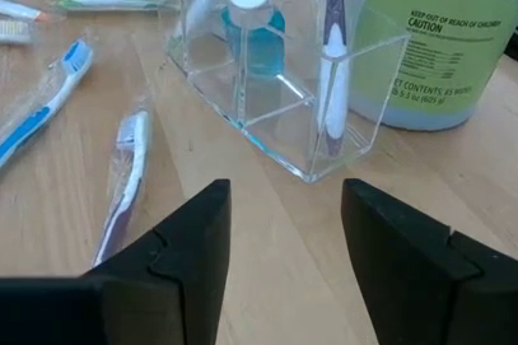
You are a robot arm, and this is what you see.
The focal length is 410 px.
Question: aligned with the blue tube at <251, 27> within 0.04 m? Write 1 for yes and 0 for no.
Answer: 1

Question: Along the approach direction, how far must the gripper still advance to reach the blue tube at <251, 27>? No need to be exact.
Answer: 13 cm in the pointing direction.

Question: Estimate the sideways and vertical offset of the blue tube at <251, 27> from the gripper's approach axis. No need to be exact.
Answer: It's 1 cm to the left and 3 cm up in the gripper's frame.

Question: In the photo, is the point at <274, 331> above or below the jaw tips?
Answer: In the photo, the point at <274, 331> is below the jaw tips.

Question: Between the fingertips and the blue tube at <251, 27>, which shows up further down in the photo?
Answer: In the photo, the fingertips appear further down.

